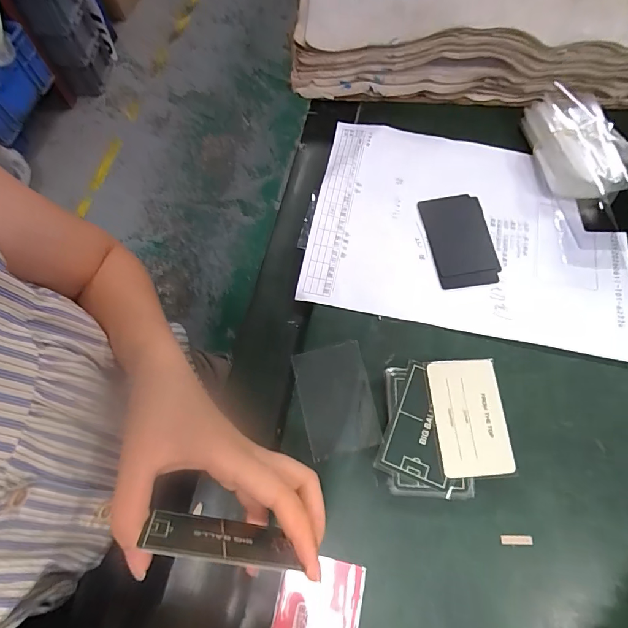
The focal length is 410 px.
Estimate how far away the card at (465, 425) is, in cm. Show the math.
Endpoints: (460, 359), (480, 477)
Actual span ≈ 9.1 cm
Apparent span = √((480 − 460)² + (477 − 359)²) = 120 px
Depth = focal length × actual span / apparent span = 410 × 9.1 / 120 = 31.1 cm
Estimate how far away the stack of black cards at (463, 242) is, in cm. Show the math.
Endpoints: (447, 197), (474, 286)
Actual span ≈ 8.9 cm
Apparent span = √((474 − 447)² + (286 − 197)²) = 93 px
Depth = focal length × actual span / apparent span = 410 × 8.9 / 93 = 39.2 cm
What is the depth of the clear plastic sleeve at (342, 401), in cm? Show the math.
Endpoints: (323, 347), (350, 453)
Actual span ≈ 8.9 cm
Apparent span = √((350 − 323)² + (453 − 347)²) = 109 px
Depth = focal length × actual span / apparent span = 410 × 8.9 / 109 = 33.5 cm
